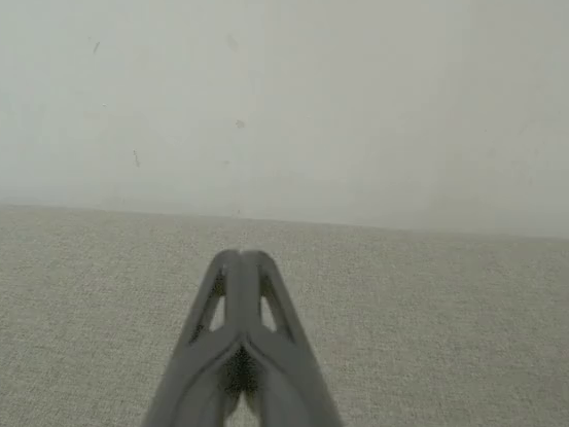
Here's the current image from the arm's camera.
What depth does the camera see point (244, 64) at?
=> roughly 0.512 m
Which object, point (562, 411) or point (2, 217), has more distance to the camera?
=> point (2, 217)
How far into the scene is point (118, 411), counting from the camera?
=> roughly 0.249 m
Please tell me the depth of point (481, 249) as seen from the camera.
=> roughly 0.418 m
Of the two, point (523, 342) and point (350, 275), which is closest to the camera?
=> point (523, 342)
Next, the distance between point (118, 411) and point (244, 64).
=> roughly 0.365 m
